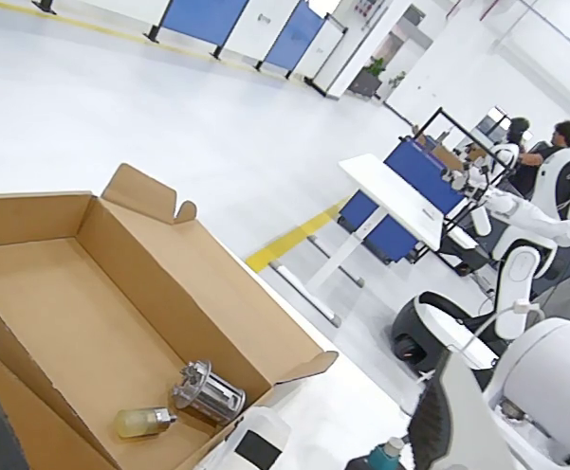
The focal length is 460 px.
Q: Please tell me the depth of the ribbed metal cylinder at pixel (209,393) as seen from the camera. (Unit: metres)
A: 0.424
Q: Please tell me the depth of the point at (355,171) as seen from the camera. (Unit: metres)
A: 2.288
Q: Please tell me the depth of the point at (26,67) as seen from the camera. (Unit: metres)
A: 2.440
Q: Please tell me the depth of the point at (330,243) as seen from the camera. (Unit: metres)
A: 3.323
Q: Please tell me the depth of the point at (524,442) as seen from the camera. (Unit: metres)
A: 0.307
